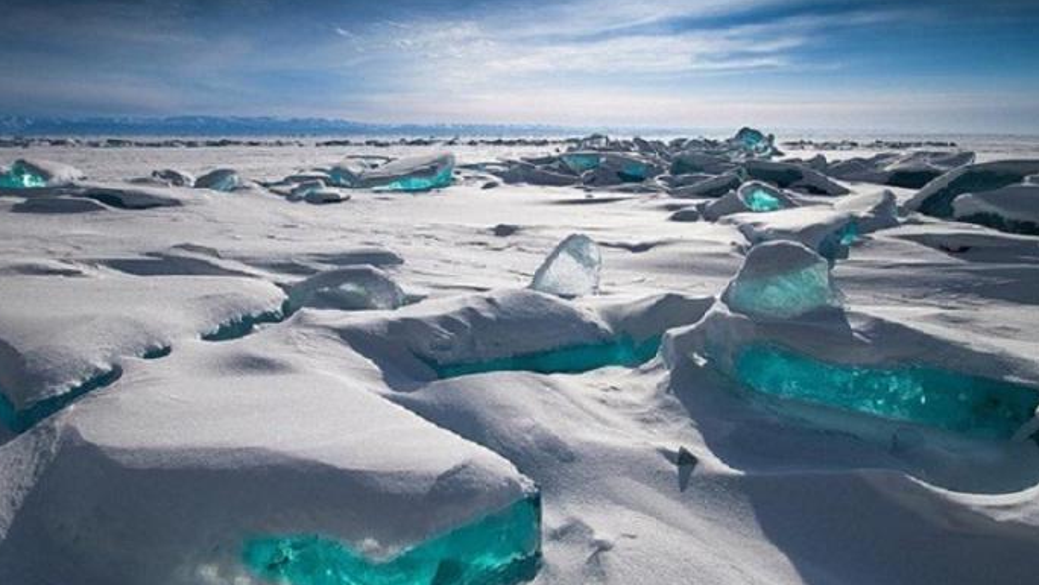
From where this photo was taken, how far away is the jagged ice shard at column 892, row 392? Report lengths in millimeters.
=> It's 2779 mm away.
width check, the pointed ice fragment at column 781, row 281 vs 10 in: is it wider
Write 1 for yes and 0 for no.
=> 1
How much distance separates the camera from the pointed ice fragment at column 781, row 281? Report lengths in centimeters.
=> The camera is 307.2 cm from the pointed ice fragment at column 781, row 281.
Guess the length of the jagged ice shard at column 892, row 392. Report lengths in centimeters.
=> Probably 104.0 cm.
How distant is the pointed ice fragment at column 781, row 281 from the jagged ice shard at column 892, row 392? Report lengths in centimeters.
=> roughly 56.0 cm
